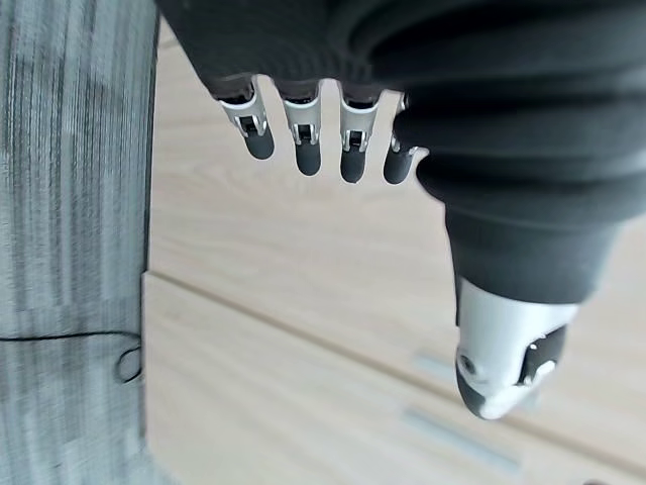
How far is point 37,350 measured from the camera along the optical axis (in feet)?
1.86

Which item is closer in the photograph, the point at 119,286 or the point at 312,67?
the point at 312,67

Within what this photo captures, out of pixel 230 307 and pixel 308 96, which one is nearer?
pixel 308 96

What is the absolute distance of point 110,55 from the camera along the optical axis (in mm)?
569

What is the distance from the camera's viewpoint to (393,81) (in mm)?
63

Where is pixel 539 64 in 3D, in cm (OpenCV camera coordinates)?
(3.0, -2.8, 4.5)

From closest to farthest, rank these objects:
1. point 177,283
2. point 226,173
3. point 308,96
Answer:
1. point 308,96
2. point 226,173
3. point 177,283

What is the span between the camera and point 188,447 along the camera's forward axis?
0.61 m

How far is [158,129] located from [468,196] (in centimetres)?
68.9

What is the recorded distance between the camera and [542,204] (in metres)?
0.06

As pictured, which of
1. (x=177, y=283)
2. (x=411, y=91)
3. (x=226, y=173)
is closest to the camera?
(x=411, y=91)

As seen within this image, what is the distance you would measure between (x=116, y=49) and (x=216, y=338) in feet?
1.82

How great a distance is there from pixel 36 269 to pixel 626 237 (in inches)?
30.93

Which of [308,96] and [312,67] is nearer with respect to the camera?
[312,67]

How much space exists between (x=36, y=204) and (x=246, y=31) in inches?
26.12

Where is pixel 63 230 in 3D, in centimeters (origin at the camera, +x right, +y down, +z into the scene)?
(-47.4, -5.2, 56.4)

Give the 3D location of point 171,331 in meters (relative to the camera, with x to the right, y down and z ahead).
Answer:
(-0.311, 0.140, 0.620)

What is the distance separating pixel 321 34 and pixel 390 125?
29.5 centimetres

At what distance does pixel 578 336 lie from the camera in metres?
0.25

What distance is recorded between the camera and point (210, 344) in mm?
548

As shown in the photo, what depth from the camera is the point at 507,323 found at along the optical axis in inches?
2.88

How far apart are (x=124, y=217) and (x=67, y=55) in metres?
0.28

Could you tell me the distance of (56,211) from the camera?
551mm
